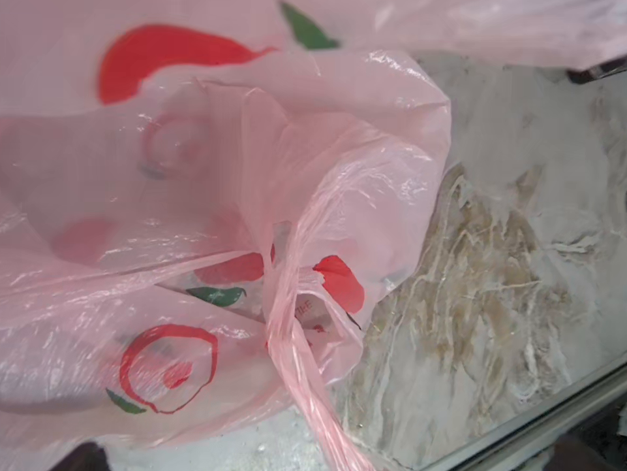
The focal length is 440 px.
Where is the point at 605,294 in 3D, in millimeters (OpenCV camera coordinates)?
(327, 61, 483)

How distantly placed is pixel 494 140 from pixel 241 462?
356mm

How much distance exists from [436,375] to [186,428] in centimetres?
20.5

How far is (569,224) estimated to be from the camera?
47.2 cm

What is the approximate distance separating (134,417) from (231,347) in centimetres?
6.5

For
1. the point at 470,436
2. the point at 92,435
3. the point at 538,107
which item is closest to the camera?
the point at 92,435

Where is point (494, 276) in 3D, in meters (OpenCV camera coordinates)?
(0.173, 0.036, 0.415)

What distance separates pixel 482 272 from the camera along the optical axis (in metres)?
0.408

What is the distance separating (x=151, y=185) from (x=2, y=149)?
0.267 feet

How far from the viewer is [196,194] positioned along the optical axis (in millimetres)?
298

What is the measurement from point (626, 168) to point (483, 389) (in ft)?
1.148

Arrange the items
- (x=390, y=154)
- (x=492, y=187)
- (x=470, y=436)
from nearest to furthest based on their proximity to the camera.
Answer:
(x=390, y=154) → (x=470, y=436) → (x=492, y=187)

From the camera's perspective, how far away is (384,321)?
1.165ft

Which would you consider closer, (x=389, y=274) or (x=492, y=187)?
(x=389, y=274)

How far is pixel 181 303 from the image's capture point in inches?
11.13

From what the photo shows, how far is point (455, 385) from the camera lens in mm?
379

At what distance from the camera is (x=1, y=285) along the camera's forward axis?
0.817 ft

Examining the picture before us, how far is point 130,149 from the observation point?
0.933 ft

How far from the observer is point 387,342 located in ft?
1.164

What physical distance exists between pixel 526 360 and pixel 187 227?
33.5cm

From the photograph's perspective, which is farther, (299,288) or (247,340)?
(247,340)

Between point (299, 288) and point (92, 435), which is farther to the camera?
point (92, 435)

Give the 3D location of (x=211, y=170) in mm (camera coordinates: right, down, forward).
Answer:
(-70, -42, 305)
